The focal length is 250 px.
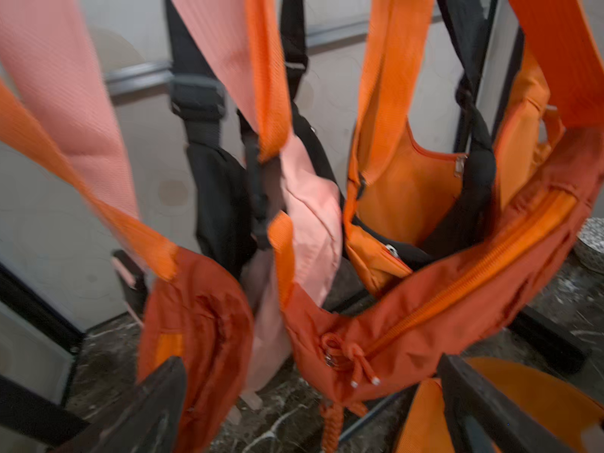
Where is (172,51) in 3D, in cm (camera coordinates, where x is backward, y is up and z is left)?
(-14.3, 9.1, 7.2)

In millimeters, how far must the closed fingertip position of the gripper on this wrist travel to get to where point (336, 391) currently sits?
102

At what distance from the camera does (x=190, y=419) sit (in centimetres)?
19.6

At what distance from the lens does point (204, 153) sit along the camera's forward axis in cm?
17.0

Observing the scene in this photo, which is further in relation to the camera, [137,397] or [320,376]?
[320,376]

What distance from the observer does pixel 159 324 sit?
0.588ft

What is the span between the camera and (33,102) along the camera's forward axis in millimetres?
137

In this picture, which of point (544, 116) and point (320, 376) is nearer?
point (320, 376)

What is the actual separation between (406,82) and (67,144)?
0.217 meters

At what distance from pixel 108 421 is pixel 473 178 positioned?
0.277 meters

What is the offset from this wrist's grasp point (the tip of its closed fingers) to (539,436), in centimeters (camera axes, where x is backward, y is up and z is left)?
(3.8, 0.4, -5.2)

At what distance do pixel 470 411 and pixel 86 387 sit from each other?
0.650 m

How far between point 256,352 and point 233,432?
236 millimetres

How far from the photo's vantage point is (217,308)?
21.1 centimetres

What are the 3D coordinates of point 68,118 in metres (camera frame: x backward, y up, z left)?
(-0.145, 0.056, 0.129)

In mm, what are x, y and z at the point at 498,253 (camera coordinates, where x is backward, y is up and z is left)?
(-159, -16, -127)

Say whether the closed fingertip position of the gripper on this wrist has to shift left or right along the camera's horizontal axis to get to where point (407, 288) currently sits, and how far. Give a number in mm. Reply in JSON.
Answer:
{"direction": "right", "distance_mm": 76}

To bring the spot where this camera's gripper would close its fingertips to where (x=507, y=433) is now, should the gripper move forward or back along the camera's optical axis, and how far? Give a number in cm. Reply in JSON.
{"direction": "back", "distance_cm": 3.4}

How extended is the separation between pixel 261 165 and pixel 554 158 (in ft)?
0.629

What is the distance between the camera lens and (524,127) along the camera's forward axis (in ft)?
0.779

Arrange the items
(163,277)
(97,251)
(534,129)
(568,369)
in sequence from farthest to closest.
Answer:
(97,251) > (568,369) > (534,129) > (163,277)

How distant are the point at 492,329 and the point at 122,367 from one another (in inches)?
24.08

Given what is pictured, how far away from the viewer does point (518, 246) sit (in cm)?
15.5

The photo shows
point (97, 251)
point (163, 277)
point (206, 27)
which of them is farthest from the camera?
point (97, 251)

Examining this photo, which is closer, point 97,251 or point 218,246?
point 218,246

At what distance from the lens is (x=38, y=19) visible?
0.124 metres

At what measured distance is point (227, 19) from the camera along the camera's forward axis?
4.78 inches
